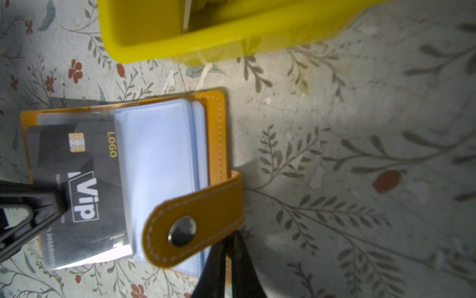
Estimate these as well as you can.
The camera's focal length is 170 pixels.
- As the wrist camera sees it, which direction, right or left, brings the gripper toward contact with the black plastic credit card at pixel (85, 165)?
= left
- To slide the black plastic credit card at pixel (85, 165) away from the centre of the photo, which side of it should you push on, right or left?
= right
